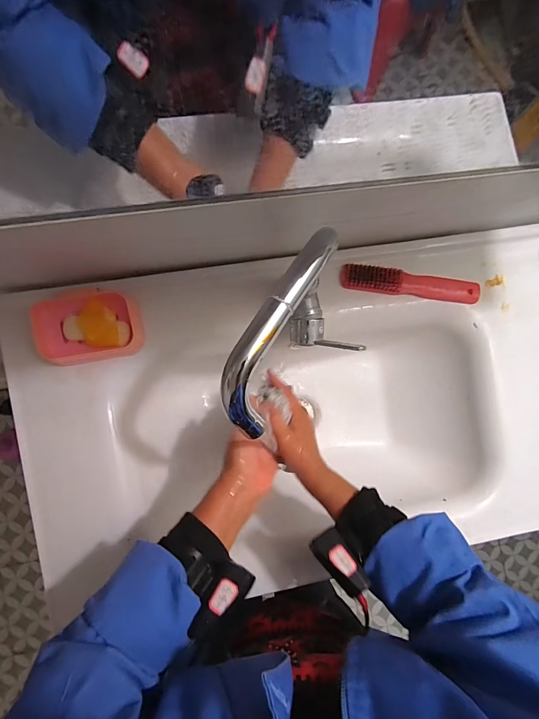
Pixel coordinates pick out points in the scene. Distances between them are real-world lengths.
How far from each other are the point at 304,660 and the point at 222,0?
0.733 meters

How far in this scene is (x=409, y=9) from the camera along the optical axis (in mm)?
1153

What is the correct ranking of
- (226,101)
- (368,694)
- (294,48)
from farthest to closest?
(226,101)
(294,48)
(368,694)

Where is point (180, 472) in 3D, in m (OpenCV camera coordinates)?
(-0.144, 0.193, 0.534)

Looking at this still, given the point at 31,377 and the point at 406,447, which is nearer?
the point at 31,377

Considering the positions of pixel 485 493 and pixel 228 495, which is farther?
pixel 485 493

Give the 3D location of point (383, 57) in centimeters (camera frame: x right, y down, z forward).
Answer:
(37.3, -94.8, 123.8)

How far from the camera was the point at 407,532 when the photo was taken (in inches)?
12.70

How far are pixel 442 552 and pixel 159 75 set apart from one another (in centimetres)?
67.6

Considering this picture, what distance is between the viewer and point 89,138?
0.394m

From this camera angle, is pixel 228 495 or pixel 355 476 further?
pixel 355 476

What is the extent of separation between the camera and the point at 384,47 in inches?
48.20

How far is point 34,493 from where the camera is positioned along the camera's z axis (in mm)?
428

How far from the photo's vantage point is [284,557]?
454 mm

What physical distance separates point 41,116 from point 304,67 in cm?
27.8

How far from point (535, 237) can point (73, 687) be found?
29.88 inches

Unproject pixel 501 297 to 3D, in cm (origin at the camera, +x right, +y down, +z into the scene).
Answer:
(35.6, -8.5, 53.0)

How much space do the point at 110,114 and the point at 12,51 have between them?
9.0 cm

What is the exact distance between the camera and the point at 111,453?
469 mm

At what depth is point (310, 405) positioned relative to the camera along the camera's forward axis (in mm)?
627

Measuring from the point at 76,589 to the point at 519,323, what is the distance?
0.743 metres

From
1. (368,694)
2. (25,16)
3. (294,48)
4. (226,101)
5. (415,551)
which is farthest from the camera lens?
(226,101)

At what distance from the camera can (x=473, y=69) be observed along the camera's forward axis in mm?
1447
